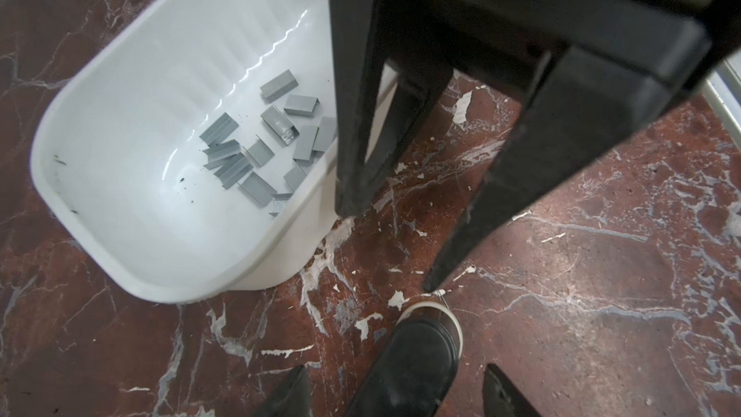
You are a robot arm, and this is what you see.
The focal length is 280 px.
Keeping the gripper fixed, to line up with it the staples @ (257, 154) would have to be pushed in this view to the right.
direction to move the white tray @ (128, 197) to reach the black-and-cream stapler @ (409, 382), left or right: right
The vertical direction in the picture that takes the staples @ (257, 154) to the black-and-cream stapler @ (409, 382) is down.
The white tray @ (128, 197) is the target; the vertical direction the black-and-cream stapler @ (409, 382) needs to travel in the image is up.
